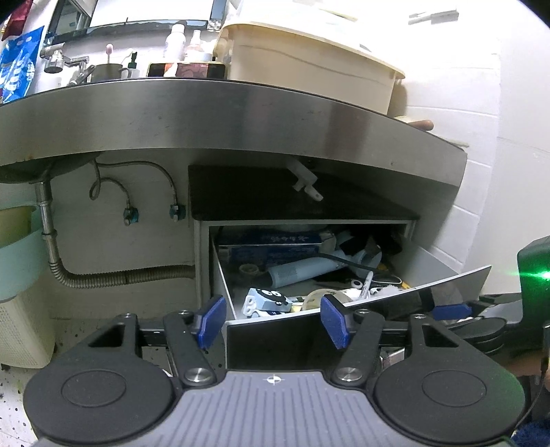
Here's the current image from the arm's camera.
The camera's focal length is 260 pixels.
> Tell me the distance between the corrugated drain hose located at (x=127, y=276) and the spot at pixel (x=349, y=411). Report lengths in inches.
About 26.3 inches, straight-line.
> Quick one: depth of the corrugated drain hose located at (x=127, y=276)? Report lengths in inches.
Roughly 22.8 inches from the viewpoint.
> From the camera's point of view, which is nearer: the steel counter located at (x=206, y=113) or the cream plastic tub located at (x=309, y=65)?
The closer one is the steel counter.
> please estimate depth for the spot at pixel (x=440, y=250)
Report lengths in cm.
Its depth is about 46.2 centimetres.
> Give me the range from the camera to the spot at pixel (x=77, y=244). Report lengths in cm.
Its depth is about 67.9 centimetres.
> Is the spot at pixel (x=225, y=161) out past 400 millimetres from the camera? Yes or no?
Yes.
